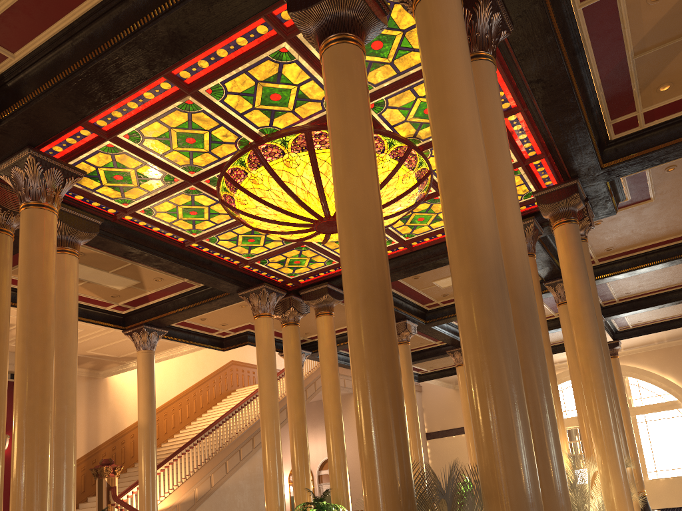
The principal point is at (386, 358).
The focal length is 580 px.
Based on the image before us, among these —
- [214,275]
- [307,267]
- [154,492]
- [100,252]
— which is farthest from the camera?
[154,492]

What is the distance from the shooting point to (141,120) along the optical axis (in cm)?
624

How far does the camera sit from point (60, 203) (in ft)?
21.4

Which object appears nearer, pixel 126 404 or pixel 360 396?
pixel 360 396

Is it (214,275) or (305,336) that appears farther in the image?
(305,336)

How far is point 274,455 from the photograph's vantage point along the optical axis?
1017cm

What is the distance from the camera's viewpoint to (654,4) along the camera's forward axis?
5625mm

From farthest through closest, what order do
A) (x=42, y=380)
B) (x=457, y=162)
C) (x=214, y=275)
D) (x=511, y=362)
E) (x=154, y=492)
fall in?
(x=154, y=492)
(x=214, y=275)
(x=42, y=380)
(x=457, y=162)
(x=511, y=362)

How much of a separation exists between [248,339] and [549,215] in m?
8.54

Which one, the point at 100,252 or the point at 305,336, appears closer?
the point at 100,252

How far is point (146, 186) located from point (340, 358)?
10.6 metres

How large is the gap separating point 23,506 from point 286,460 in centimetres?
1796

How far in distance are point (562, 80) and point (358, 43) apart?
262cm

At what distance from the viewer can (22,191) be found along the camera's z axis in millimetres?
6222

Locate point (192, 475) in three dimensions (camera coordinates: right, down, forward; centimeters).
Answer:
(-472, 288, 1424)

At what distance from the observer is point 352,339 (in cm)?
401

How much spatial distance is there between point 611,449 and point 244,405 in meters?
11.3

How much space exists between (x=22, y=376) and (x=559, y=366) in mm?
22140

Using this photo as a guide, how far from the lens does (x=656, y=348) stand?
23.3m

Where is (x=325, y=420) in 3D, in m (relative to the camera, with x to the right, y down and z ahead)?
(-1.12, 1.14, 10.73)

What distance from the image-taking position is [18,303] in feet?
19.6

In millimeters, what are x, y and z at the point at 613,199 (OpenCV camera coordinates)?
(3543, -2512, 9121)

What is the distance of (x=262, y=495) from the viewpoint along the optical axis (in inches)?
648
